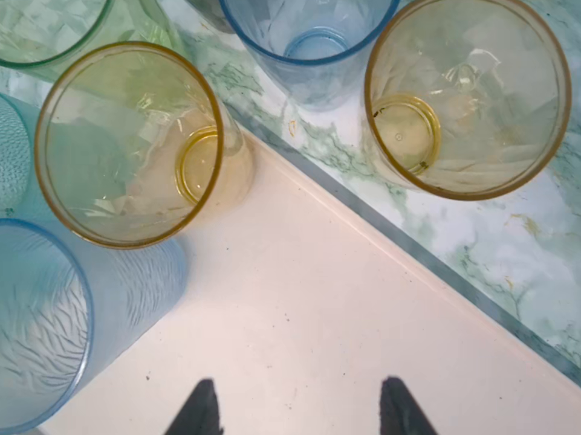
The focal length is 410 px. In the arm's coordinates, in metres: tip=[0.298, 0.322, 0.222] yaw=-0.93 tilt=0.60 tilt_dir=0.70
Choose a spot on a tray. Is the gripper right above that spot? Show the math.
Tray: at (311, 295)
Where the gripper would land: (300, 284)
Error right in the picture ~ 0.009 m
Error up in the picture ~ -0.008 m
Picture right, in the arm's axes = (cos(yaw), sin(yaw)) = (cos(-0.93), sin(-0.93)) = (0.598, -0.802)
Picture up, in the arm's axes = (-sin(yaw), cos(yaw)) = (0.802, 0.598)
Move = error right * picture right + error up * picture up = 0.009 * (0.598, -0.802) + (-0.008) * (0.802, 0.598) = (-0.001, -0.012) m
Goal = tip + move = (0.298, 0.322) + (-0.001, -0.012) = (0.297, 0.310) m
Distance to move = sqrt((-0.001)**2 + (-0.012)**2) = 0.012 m
Lined up (within 0.02 m)? 0.012 < 0.02, so yes
